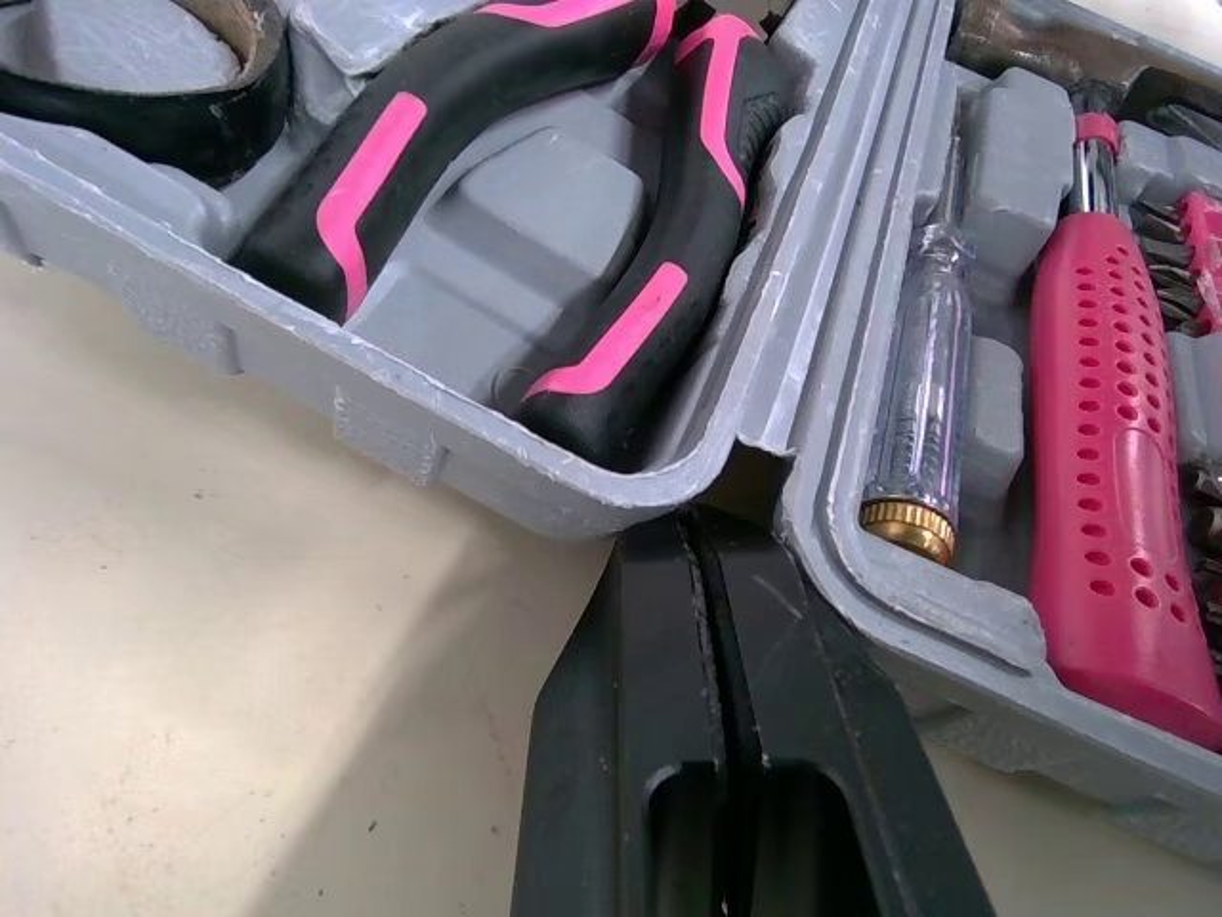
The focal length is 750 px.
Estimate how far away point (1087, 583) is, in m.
0.090
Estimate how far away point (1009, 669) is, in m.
0.076
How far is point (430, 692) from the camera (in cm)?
8.8
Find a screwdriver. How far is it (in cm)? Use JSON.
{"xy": [1114, 602], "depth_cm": 8.6}
